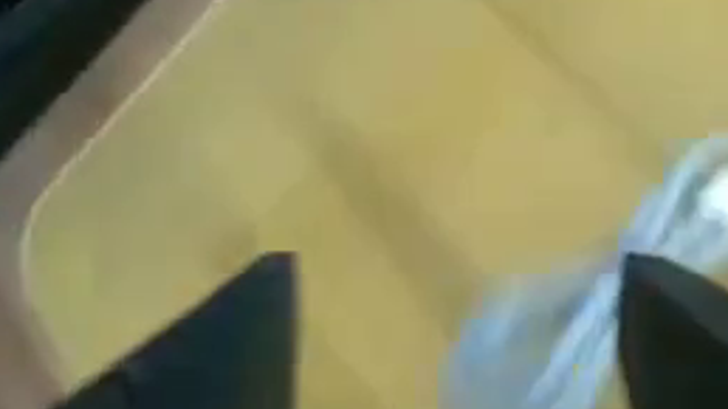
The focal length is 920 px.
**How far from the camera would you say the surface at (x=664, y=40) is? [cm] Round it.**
Its depth is about 25 centimetres.

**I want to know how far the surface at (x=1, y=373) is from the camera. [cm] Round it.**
Its depth is about 33 centimetres.

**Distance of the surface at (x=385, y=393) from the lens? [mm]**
It's about 260 millimetres away.

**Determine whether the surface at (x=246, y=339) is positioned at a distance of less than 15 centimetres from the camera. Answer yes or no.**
yes

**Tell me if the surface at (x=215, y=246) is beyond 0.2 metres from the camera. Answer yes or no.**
yes

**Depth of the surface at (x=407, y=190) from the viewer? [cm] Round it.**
The depth is 27 centimetres.

